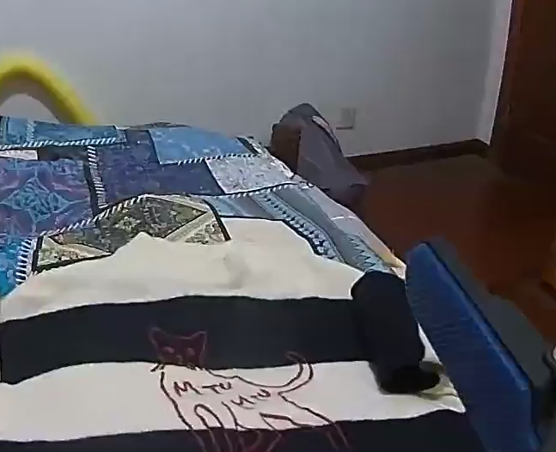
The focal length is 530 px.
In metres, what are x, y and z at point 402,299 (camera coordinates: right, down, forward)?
(0.128, 0.079, 0.532)

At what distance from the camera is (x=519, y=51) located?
2250 mm

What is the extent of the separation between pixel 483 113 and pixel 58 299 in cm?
249.1

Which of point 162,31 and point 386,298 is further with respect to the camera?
point 162,31

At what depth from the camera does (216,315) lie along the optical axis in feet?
1.73

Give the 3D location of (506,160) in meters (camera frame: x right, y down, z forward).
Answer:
(1.148, -0.266, 2.464)

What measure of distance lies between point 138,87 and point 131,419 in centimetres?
153.2

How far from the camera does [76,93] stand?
1631mm

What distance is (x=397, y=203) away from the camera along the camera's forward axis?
6.898 ft

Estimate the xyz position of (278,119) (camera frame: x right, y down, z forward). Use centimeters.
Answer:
(0.5, -41.4, 203.3)

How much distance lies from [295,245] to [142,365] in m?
0.28

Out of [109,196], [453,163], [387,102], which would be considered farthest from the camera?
[453,163]

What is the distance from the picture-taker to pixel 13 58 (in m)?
1.48

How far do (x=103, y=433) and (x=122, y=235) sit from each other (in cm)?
35.3

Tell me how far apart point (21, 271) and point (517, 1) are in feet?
7.92

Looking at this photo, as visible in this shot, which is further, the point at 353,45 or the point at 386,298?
the point at 353,45

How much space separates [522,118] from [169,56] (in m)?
1.67

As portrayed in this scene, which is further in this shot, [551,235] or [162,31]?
[551,235]

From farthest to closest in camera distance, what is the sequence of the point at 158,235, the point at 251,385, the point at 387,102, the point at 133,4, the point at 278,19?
the point at 387,102 → the point at 278,19 → the point at 133,4 → the point at 158,235 → the point at 251,385

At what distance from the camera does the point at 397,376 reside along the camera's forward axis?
0.46 meters

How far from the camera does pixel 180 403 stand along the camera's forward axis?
399 millimetres

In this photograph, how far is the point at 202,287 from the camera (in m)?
0.55

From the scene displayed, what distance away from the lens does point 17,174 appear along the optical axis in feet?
2.71
